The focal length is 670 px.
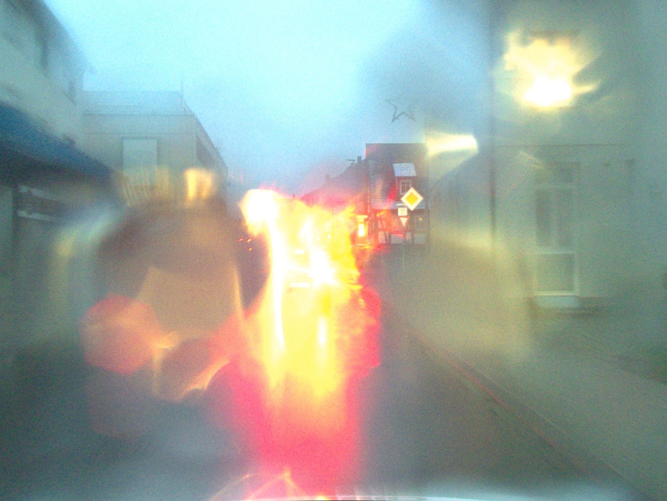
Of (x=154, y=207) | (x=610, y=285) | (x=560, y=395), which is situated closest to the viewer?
(x=560, y=395)

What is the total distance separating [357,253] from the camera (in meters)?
41.6

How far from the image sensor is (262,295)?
697 inches

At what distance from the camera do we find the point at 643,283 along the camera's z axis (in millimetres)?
13263

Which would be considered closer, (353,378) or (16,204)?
(353,378)

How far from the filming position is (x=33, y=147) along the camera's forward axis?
20.2m

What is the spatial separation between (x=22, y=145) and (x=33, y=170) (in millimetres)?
2240

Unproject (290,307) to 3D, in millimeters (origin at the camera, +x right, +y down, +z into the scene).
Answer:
(-1121, 1428, 17561)

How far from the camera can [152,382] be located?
24.9 ft

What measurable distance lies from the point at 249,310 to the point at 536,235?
7.53 m

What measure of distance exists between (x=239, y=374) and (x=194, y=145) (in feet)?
158

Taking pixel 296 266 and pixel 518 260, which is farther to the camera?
pixel 296 266

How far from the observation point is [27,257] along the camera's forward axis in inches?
801

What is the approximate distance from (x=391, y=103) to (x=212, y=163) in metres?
48.4

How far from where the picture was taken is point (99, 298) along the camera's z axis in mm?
18394

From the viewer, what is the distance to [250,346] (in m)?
9.99

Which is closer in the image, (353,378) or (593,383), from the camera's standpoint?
(593,383)

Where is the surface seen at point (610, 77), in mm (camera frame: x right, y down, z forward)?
(5709, -3384, 13789)

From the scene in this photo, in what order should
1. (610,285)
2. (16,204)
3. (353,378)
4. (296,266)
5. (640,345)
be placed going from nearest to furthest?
(353,378) → (640,345) → (610,285) → (296,266) → (16,204)

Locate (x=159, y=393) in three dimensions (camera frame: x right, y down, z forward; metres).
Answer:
(-1.80, 1.41, 6.98)

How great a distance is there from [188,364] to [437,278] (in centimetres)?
1427

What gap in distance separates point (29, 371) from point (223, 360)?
44.6 feet

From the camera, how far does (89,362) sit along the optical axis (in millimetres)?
18280
